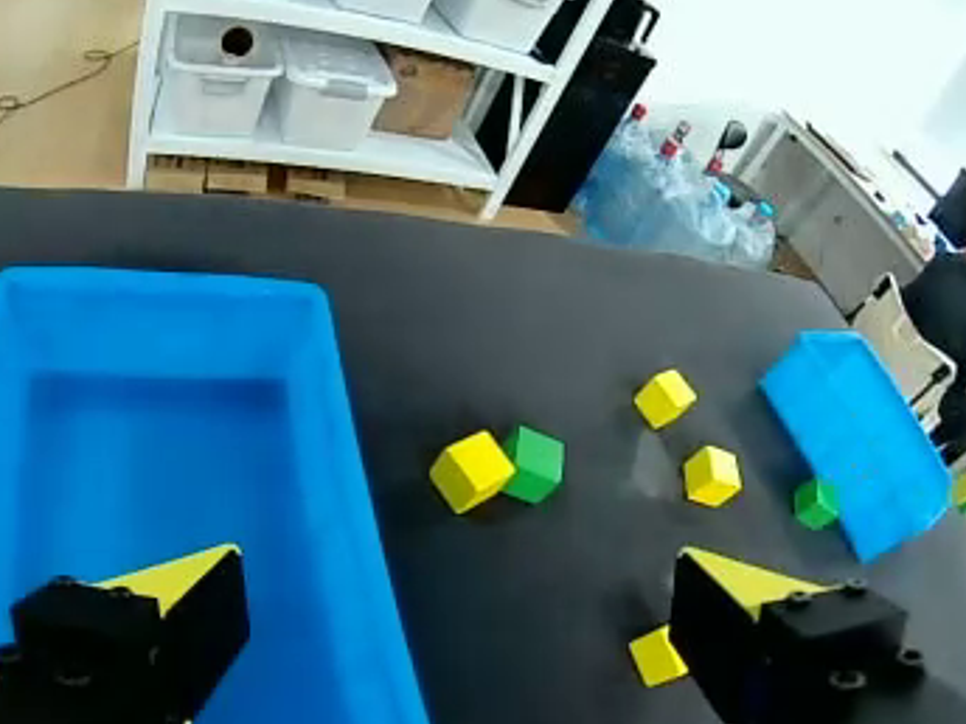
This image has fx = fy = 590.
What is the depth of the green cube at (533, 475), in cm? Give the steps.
Actual size ~ 4.3 cm
Endpoints: (533, 430), (533, 503)
Size in pixels = 503 - 430 = 73 px
Depth = focal length * actual size / size in pixels = 590 * 4.3 / 73 = 34.8 cm
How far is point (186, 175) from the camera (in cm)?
143.8
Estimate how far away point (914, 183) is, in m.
2.511
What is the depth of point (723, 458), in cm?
39.8
